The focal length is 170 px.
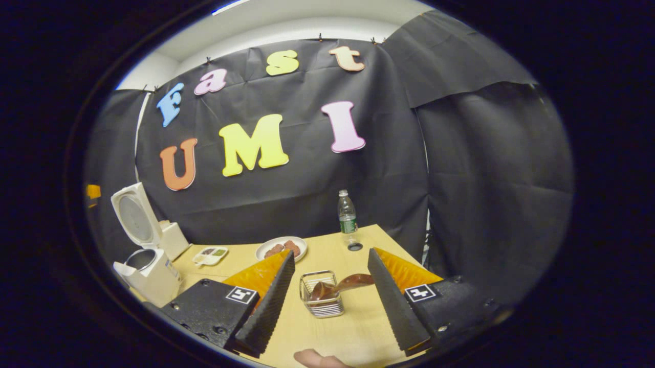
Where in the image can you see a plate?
(281,249)

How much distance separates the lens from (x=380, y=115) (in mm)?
746

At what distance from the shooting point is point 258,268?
10.4cm

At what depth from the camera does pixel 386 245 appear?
51.2cm

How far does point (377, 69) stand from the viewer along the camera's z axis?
703 millimetres

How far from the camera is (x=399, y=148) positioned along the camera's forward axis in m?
0.770

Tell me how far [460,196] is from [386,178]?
0.409m

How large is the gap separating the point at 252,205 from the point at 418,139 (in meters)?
0.951

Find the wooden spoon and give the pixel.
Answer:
[338,286]

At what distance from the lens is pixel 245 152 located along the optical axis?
70.4 cm

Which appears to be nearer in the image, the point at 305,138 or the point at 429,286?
the point at 429,286

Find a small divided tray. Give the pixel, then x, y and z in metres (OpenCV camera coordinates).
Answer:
(210, 254), at (-0.514, 0.329, 0.505)

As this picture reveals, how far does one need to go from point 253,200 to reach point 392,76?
1.125 m

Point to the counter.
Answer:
[327,332]

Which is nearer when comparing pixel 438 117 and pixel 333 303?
pixel 333 303

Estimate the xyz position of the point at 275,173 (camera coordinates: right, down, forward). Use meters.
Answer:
(-0.250, -0.076, 0.728)

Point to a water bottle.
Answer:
[347, 214]

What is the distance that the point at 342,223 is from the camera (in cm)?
54.9

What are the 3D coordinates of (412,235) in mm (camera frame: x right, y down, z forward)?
(519, 341, 870)

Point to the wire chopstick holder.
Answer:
[320, 305]

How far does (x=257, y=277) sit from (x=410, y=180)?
866 mm

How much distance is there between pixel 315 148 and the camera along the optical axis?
73.8cm

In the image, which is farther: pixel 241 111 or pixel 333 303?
pixel 241 111
